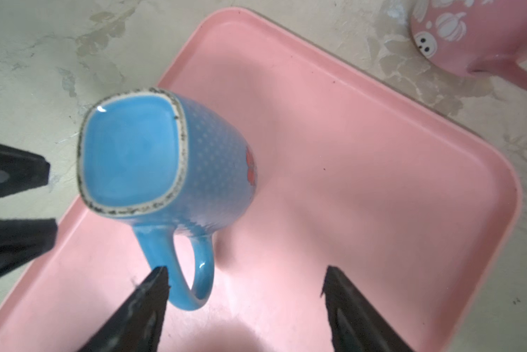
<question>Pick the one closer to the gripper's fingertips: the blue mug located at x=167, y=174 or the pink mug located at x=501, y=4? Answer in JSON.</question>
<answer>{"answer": "blue mug"}</answer>
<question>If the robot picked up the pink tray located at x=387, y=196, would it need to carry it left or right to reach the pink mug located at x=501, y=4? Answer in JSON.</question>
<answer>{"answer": "right"}</answer>
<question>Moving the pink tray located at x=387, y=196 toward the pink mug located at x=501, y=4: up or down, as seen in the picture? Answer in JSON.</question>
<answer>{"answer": "up"}</answer>
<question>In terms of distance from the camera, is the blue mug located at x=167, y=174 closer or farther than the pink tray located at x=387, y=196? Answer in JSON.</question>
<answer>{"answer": "closer"}</answer>
